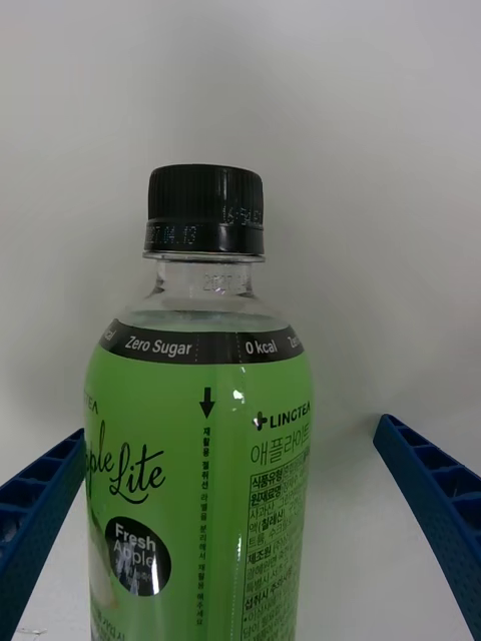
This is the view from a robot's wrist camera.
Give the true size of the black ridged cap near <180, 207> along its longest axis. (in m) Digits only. 0.029
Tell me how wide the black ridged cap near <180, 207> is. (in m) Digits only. 0.020
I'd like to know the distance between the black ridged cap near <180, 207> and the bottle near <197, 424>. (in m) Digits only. 0.049
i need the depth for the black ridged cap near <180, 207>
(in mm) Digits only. 92
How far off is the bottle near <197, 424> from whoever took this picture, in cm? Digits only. 8.3
